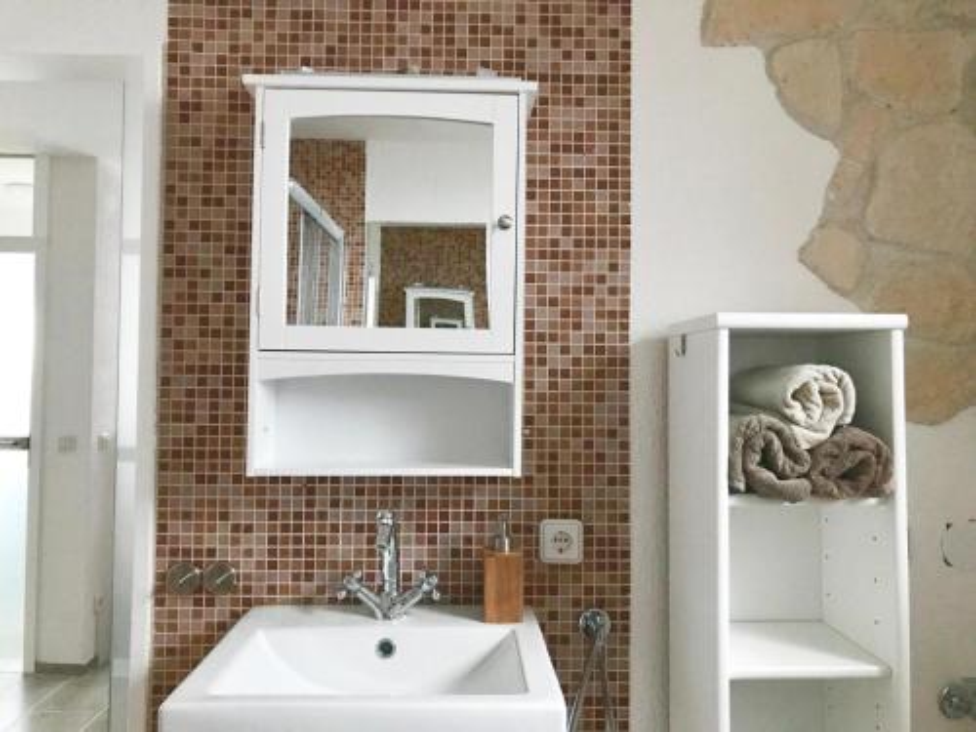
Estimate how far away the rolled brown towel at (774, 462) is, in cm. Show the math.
Edges: (769, 414), (769, 498)
Physical span ~ 14.0 cm
Span in the image = 498 - 414 = 84 px
Focal length ~ 900 px
Distance from the camera = focal length * physical span / span in the image = 900 * 14.0 / 84 = 150.0 cm
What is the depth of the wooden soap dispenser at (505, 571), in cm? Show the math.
Edges: (503, 519), (503, 623)
Physical span ~ 19.2 cm
Span in the image = 623 - 519 = 104 px
Distance from the camera = focal length * physical span / span in the image = 900 * 19.2 / 104 = 166.2 cm
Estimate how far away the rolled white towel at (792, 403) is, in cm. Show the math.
Edges: (730, 406), (856, 406)
Physical span ~ 21.2 cm
Span in the image = 856 - 730 = 126 px
Distance from the camera = focal length * physical span / span in the image = 900 * 21.2 / 126 = 151.4 cm
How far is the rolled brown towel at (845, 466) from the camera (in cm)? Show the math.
Edges: (809, 463), (893, 463)
Physical span ~ 14.1 cm
Span in the image = 893 - 809 = 84 px
Distance from the camera = focal length * physical span / span in the image = 900 * 14.1 / 84 = 151.1 cm
